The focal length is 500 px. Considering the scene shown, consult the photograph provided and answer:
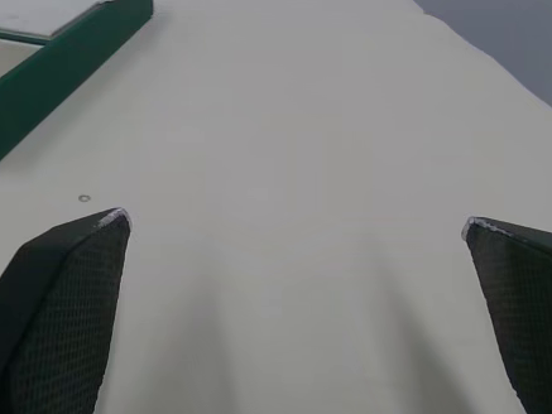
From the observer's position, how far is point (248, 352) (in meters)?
0.120

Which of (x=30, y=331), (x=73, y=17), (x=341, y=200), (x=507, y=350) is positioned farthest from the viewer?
(x=73, y=17)

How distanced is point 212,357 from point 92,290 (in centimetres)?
4.6

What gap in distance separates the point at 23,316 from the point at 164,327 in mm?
64

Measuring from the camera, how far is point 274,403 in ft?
0.363

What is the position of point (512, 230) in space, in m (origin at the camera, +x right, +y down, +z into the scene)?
(0.042, 0.004, 0.089)

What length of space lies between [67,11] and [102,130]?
71 millimetres

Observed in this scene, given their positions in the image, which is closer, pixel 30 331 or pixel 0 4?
pixel 30 331

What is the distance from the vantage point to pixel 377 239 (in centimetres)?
15.6

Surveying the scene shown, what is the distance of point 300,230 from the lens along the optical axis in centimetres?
15.5

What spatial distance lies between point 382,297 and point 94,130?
0.401 feet

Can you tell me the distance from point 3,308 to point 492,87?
258 mm

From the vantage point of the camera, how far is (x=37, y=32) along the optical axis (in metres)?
0.193

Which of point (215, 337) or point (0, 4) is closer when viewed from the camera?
point (215, 337)

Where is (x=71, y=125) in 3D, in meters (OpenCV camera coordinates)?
(-0.079, -0.031, 0.187)

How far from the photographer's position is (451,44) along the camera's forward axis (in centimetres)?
30.0

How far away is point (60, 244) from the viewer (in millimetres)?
72

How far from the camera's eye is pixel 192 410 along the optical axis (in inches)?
4.20

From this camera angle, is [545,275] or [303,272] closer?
[545,275]

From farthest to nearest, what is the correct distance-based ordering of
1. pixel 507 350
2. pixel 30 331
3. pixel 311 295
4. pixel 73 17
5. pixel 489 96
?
pixel 489 96
pixel 73 17
pixel 311 295
pixel 507 350
pixel 30 331

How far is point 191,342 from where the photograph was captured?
0.392ft

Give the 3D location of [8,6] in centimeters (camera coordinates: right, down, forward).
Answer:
(-12.0, -9.0, 21.3)

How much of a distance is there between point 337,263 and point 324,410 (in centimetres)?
4.6
